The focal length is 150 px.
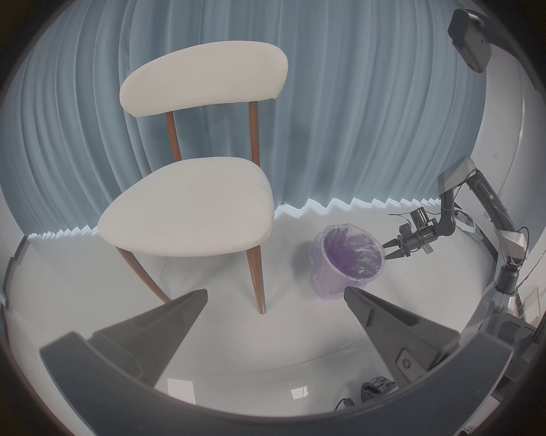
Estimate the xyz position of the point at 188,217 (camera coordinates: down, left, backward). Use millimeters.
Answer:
(-3, 151, -241)

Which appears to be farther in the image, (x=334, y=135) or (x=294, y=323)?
(x=334, y=135)

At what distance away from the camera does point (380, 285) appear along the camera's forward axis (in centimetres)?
58.0

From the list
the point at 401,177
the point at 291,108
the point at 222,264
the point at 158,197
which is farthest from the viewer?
the point at 401,177

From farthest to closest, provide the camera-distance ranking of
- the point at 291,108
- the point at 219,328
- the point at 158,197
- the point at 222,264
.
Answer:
1. the point at 222,264
2. the point at 291,108
3. the point at 219,328
4. the point at 158,197

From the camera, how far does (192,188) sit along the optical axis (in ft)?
1.013

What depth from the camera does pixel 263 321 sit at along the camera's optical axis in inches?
20.28

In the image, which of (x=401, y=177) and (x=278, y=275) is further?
(x=401, y=177)

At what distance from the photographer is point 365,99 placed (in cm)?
56.7

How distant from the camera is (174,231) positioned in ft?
0.703

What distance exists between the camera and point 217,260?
2.389 feet

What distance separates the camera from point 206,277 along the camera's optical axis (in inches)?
25.68

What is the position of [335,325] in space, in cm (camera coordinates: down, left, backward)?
(42.7, -24.9, -48.1)

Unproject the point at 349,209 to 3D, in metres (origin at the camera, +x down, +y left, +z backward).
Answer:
(-0.073, -0.577, -1.030)

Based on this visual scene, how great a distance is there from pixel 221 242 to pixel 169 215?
5.15 inches

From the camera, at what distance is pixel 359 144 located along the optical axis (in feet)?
2.496

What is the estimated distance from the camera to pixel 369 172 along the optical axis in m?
0.848

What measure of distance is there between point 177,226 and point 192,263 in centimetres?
60.0

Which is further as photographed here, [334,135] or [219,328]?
[334,135]

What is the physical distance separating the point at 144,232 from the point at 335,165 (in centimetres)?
93.1

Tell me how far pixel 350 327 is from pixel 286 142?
2.868 feet

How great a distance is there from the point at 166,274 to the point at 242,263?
42.3 cm

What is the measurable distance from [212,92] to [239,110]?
205 mm
